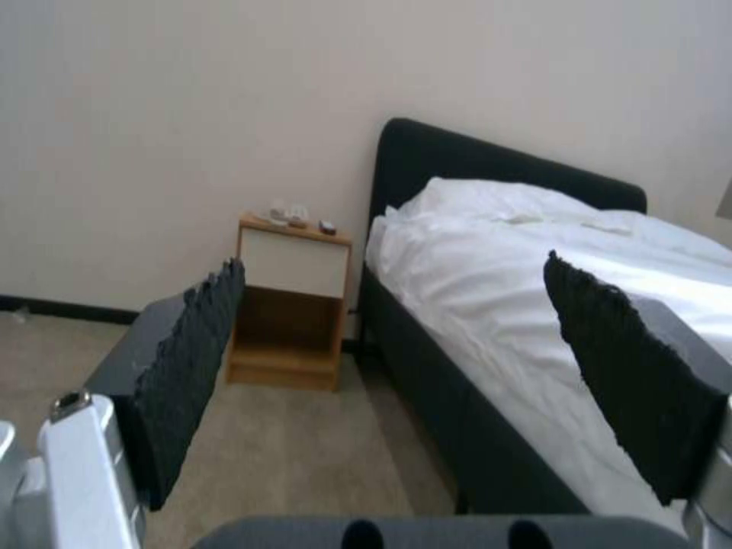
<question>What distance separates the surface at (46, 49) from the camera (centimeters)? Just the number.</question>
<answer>132.5</answer>
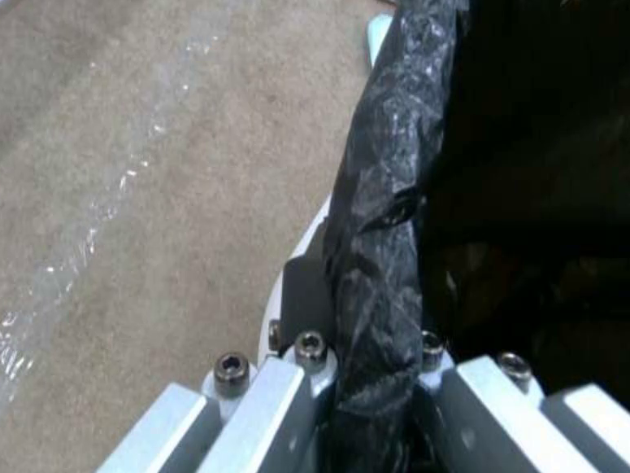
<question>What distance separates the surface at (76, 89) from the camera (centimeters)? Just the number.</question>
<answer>54.2</answer>
